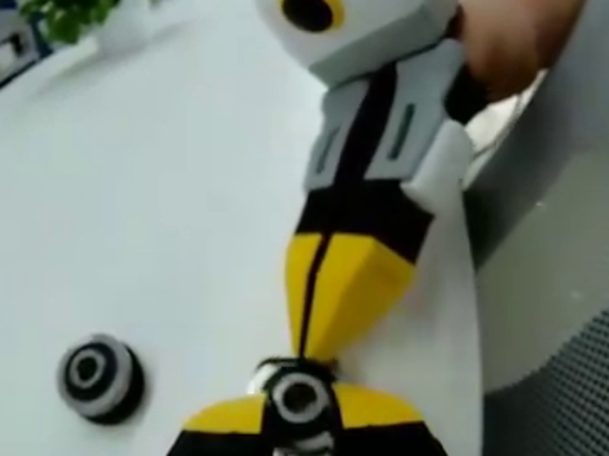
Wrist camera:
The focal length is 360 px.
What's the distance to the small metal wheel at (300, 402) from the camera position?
Approximately 12.4 centimetres.
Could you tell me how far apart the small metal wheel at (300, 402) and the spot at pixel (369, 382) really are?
Looks like 3.4 centimetres.
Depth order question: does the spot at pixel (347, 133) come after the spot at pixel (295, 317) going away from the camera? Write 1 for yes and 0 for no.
1
